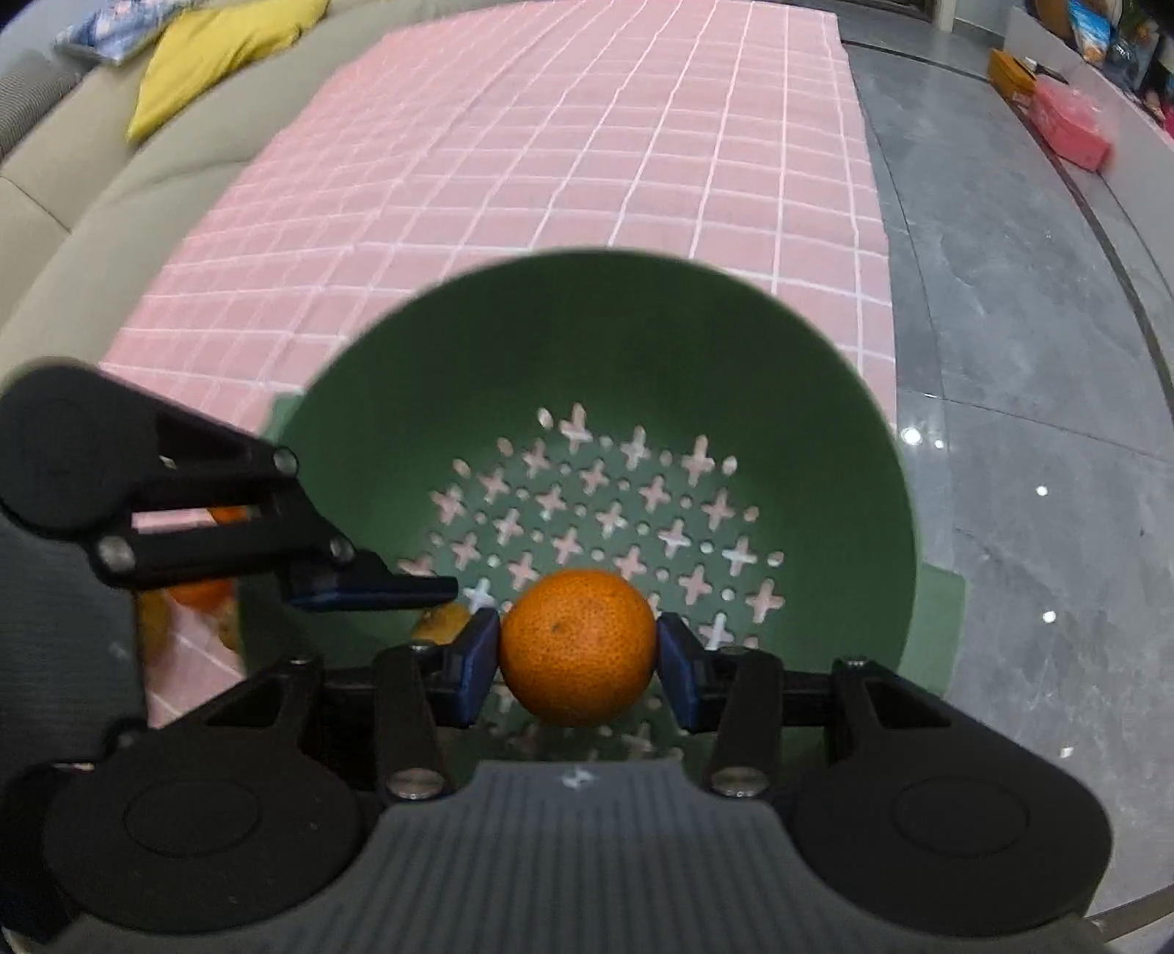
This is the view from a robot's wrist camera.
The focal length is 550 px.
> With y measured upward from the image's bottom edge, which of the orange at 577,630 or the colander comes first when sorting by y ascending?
The orange
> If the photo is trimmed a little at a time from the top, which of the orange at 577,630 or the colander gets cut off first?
The colander
